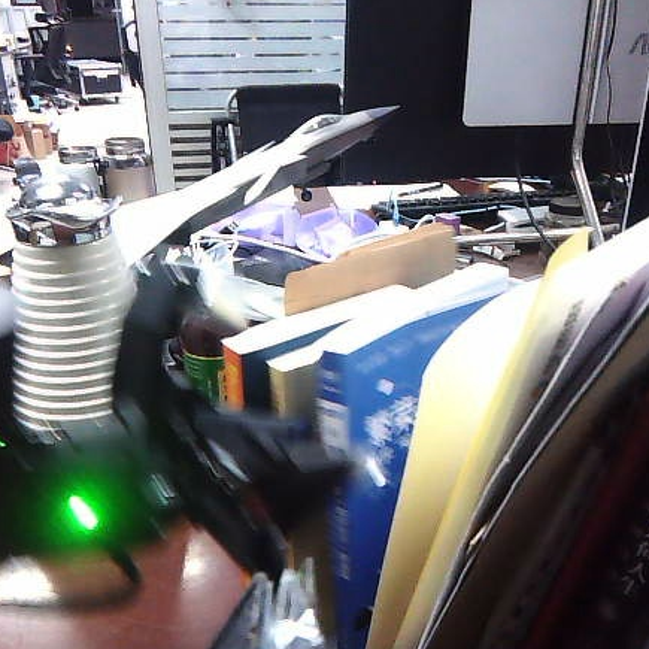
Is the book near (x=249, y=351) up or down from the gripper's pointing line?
Down
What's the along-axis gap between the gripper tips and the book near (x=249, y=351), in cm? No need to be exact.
25 cm
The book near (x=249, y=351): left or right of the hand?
Left
